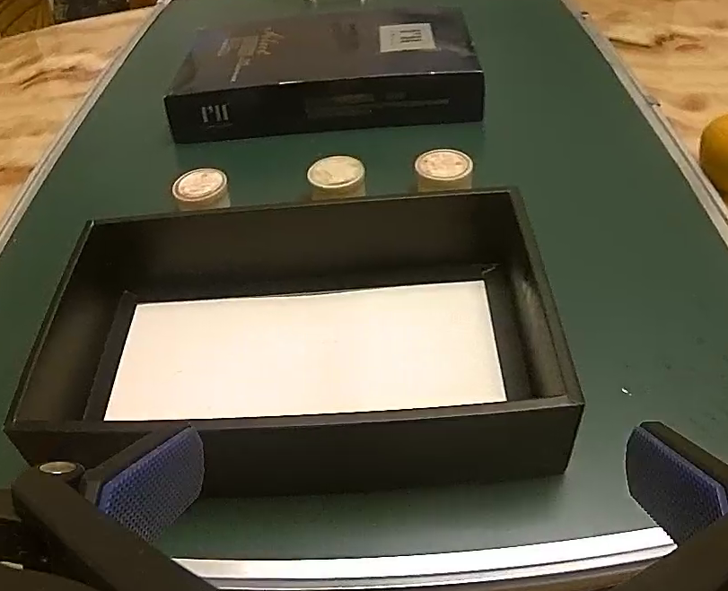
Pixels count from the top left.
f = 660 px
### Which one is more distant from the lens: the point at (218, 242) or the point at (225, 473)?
the point at (218, 242)

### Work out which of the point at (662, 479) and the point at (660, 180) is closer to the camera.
the point at (662, 479)

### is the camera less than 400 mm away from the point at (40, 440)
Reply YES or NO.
YES

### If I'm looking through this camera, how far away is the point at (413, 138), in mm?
550 mm

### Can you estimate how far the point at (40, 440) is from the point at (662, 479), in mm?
278 mm

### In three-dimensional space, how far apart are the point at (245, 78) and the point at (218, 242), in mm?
211 mm

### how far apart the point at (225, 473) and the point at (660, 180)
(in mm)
388 mm

